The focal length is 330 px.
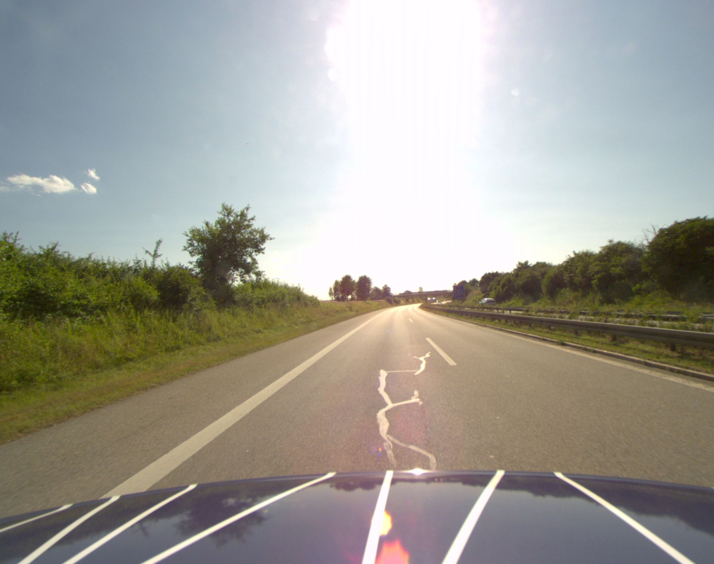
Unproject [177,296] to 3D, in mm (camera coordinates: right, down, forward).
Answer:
(-8669, 811, 17114)

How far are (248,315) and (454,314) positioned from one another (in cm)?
2051

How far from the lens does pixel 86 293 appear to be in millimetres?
12557

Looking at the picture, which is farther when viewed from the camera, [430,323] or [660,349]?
[430,323]

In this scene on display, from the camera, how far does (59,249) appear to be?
43.1ft

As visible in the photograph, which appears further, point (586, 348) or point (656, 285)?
point (656, 285)

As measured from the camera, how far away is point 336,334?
17.5m

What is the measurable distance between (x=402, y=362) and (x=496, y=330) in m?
10.0

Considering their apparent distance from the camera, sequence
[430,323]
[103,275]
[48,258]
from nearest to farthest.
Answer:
[48,258], [103,275], [430,323]

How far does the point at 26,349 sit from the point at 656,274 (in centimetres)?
4166

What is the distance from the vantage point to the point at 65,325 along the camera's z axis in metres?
10.8

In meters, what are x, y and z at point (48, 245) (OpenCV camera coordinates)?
(-11.21, -1.25, 13.49)

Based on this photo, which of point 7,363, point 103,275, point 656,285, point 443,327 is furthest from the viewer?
point 656,285

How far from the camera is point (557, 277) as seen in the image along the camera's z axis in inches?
1887

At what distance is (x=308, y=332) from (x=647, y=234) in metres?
34.3

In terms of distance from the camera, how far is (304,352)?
11397 mm

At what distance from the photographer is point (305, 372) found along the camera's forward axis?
8.34m

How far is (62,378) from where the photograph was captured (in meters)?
9.09

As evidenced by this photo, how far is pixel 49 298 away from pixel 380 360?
10274mm

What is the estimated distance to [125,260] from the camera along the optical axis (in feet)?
57.0

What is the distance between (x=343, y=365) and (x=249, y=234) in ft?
63.7

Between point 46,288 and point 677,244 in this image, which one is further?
point 677,244

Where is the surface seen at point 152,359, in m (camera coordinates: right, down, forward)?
(-7.01, 2.77, 12.08)
